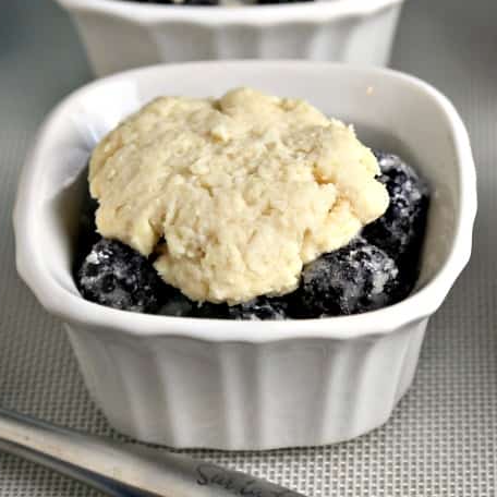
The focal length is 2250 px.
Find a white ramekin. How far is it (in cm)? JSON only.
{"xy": [246, 354], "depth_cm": 46.7}
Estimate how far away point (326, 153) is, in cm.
49.4
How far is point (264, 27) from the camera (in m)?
0.556
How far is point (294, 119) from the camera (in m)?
0.510
